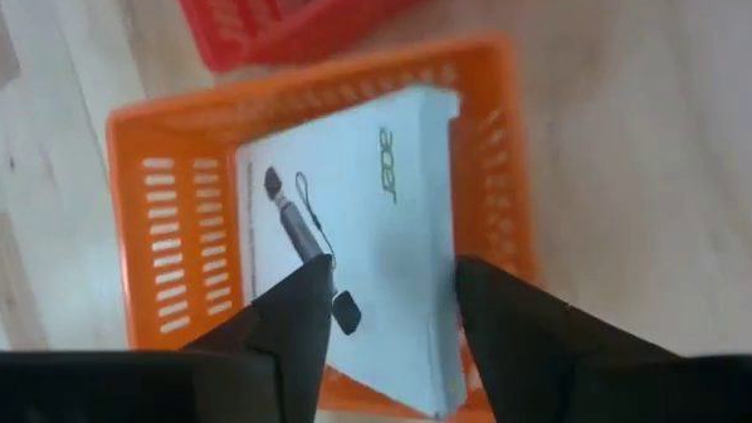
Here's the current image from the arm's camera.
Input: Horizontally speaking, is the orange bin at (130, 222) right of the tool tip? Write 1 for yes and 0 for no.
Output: 0
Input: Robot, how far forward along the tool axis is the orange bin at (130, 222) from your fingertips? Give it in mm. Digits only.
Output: 43
